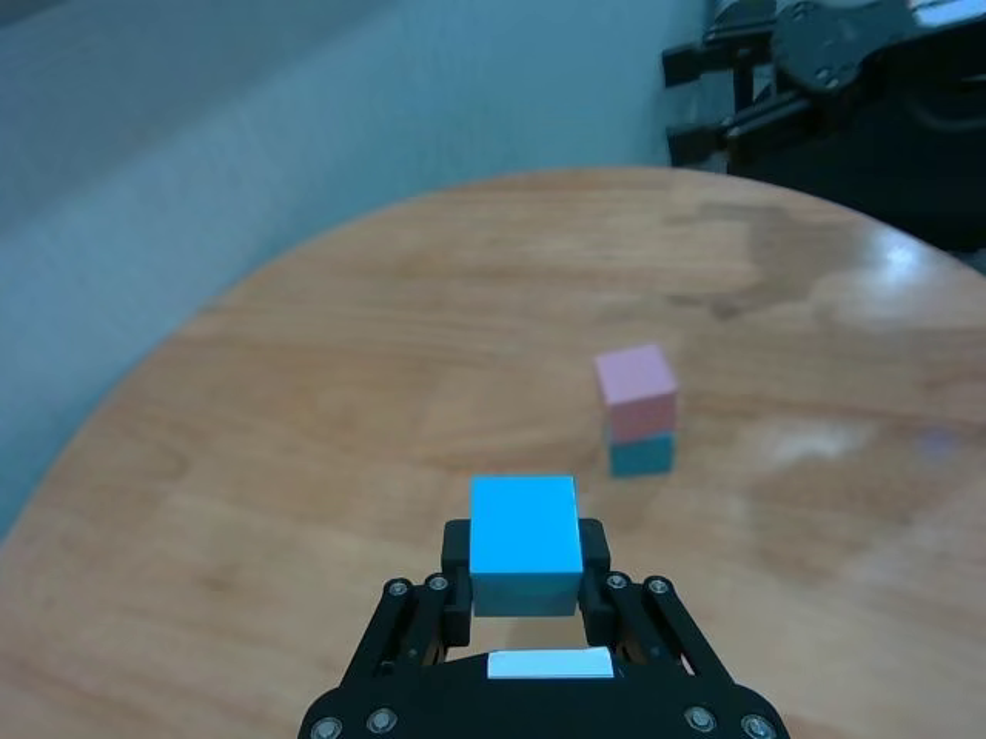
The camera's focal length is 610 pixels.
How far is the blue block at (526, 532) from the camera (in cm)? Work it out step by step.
Actual span: about 3.8 cm
Endpoints: (526, 476), (526, 615)
Apparent span = 615 - 476 = 139 px
Distance = focal length * actual span / apparent span = 610 * 3.8 / 139 = 16.7 cm
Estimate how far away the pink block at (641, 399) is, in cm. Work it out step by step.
Actual span: about 4.1 cm
Endpoints: (630, 348), (649, 437)
Apparent span = sqrt((649 - 630)^2 + (437 - 348)^2) = 91 px
Distance = focal length * actual span / apparent span = 610 * 4.1 / 91 = 27.5 cm
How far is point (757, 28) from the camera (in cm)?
30.5
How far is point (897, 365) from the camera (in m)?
0.312
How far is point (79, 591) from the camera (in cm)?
32.1
